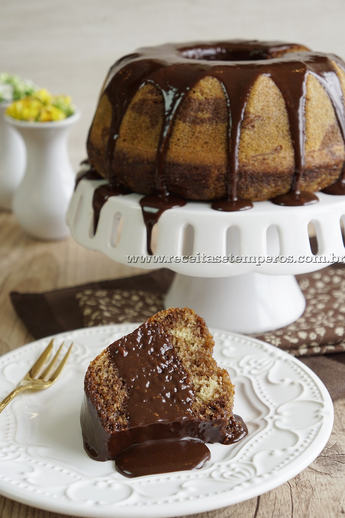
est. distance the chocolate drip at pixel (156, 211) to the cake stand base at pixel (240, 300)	123 mm
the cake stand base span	117 mm
